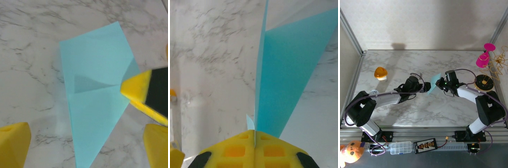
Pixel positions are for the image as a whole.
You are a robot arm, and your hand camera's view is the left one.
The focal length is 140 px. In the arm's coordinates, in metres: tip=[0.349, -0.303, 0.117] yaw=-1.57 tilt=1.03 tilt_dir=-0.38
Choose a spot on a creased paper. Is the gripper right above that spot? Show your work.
Creased paper: pixel (93, 73)
Going straight down, the gripper lands at: (43, 137)
Gap right in the picture ~ 0.039 m
Gap up in the picture ~ 0.078 m
Picture right, in the arm's axes = (cos(yaw), sin(yaw)) = (cos(-1.57), sin(-1.57)) = (0.001, -1.000)
Picture up, in the arm's axes = (-sin(yaw), cos(yaw)) = (1.000, 0.001)
Move = gap right * picture right + gap up * picture up = 0.039 * (0.001, -1.000) + 0.078 * (1.000, 0.001) = (0.078, -0.039) m
New position = tip + move = (0.349, -0.303) + (0.078, -0.039) = (0.427, -0.342) m
Length of the move = sqrt(0.078**2 + (-0.039)**2) = 0.087 m
Lined up (within 0.02 m)? 0.087 >= 0.02, so no
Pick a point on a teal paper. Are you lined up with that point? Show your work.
Teal paper: pixel (93, 90)
Going straight down, the gripper lands at: (43, 137)
Gap right in the picture ~ 0.039 m
Gap up in the picture ~ 0.054 m
Picture right, in the arm's axes = (cos(yaw), sin(yaw)) = (cos(-1.57), sin(-1.57)) = (0.001, -1.000)
Picture up, in the arm's axes = (-sin(yaw), cos(yaw)) = (1.000, 0.001)
Move = gap right * picture right + gap up * picture up = 0.039 * (0.001, -1.000) + 0.054 * (1.000, 0.001) = (0.054, -0.039) m
New position = tip + move = (0.349, -0.303) + (0.054, -0.039) = (0.403, -0.342) m
Length of the move = sqrt(0.054**2 + (-0.039)**2) = 0.067 m
Lined up (within 0.02 m)? 0.067 >= 0.02, so no
